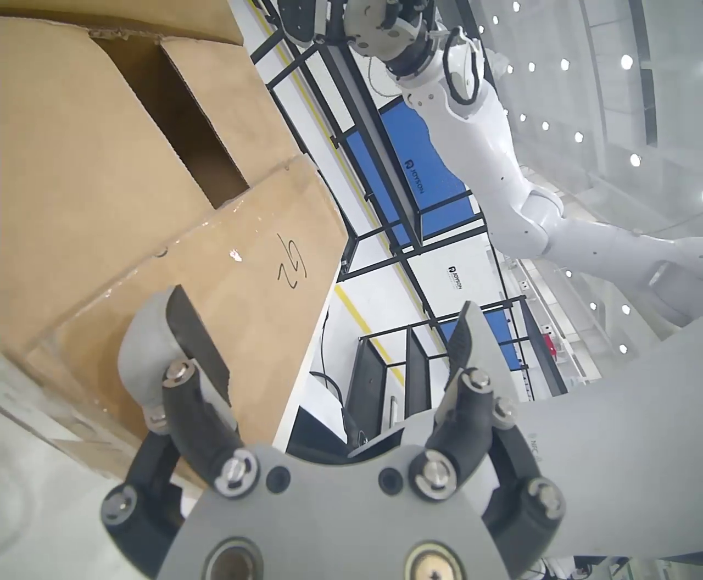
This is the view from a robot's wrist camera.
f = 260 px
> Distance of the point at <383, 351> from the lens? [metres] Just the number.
2.19
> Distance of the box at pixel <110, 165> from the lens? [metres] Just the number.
0.11
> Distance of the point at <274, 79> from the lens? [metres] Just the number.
1.00
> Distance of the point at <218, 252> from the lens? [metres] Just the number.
0.15
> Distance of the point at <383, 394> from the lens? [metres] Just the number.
1.87
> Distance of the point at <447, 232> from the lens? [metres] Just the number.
3.03
